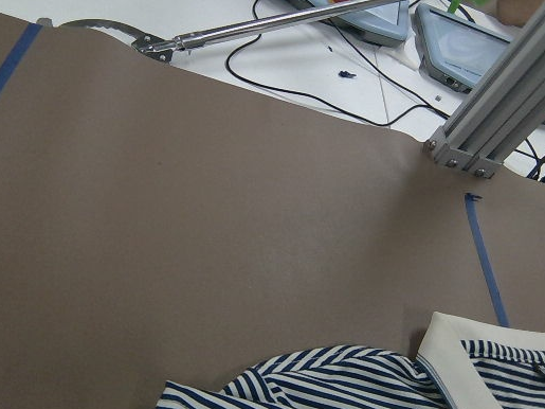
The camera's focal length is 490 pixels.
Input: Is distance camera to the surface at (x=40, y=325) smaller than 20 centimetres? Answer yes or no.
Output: No.
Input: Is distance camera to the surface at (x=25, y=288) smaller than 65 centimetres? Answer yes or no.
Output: Yes.
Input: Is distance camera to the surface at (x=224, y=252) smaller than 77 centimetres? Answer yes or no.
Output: Yes.
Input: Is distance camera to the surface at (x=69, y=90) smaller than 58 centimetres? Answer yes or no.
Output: Yes.
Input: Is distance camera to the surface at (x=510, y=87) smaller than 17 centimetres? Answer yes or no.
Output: No.
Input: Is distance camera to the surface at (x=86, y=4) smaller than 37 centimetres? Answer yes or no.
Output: No.
